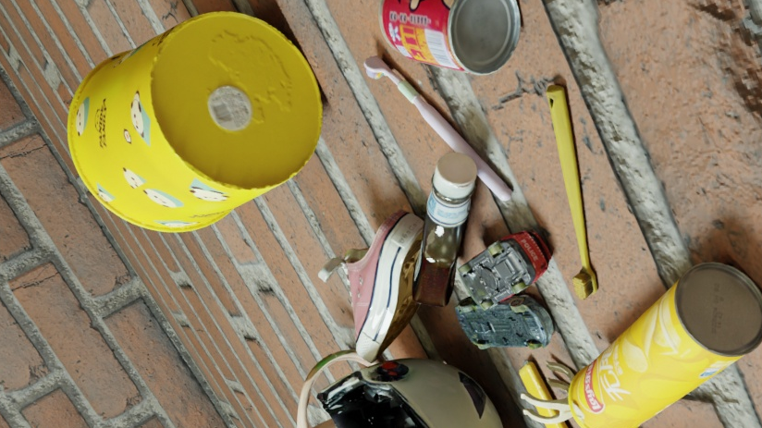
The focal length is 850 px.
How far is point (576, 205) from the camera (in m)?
0.664
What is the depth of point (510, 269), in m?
0.762
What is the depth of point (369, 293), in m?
0.920
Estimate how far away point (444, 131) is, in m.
0.753
